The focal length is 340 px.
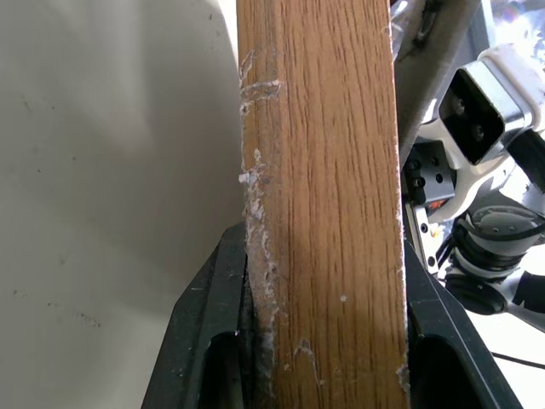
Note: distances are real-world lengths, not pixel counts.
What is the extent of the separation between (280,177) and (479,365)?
4.7cm

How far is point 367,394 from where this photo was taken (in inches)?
2.36

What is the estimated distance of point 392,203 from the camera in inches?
2.50

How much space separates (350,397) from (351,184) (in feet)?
0.127

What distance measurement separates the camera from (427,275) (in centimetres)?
7.6

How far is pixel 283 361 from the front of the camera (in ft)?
0.201

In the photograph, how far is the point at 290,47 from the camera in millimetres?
67

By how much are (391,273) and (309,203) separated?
2.0cm

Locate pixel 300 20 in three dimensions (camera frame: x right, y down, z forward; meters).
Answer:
(0.006, -0.038, 0.067)

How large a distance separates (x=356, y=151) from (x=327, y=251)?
0.020 m

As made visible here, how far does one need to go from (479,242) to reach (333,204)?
0.997 feet

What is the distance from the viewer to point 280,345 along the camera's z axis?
0.061 metres

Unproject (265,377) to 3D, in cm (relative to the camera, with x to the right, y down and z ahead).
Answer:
(-0.1, 3.2, 6.2)

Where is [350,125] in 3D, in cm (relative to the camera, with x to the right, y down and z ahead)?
(1.5, -1.6, 6.5)

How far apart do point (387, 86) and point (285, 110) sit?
0.83 inches

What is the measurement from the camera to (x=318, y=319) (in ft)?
0.199

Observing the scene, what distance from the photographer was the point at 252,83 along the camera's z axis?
0.069 m

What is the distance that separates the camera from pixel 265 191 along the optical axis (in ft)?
0.212
